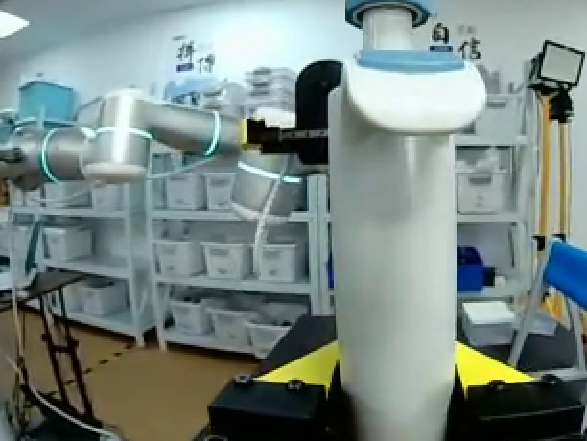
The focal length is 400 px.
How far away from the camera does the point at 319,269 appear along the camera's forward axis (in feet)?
7.472

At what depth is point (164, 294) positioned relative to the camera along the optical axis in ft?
9.317

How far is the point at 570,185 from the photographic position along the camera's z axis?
223.8 cm

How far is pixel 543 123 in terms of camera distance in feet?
5.531

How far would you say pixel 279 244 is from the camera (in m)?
2.381

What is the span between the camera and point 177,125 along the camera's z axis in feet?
2.748

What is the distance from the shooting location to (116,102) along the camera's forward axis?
745 mm

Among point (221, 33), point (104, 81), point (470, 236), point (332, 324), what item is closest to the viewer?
point (332, 324)

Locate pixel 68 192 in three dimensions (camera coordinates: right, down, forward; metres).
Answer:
(-1.903, -0.194, 2.989)

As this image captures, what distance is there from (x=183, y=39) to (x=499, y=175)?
2648mm

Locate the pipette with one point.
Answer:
(403, 229)

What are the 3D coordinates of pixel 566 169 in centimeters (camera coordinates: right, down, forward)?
(161.4, -30.0, 200.5)

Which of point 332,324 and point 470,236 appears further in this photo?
point 470,236

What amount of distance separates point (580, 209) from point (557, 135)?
0.558 metres

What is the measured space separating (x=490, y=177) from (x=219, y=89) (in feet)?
5.501

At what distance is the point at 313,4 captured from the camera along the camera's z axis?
2.708 m

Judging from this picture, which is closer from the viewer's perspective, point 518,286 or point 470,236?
point 518,286

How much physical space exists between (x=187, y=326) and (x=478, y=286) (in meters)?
1.903
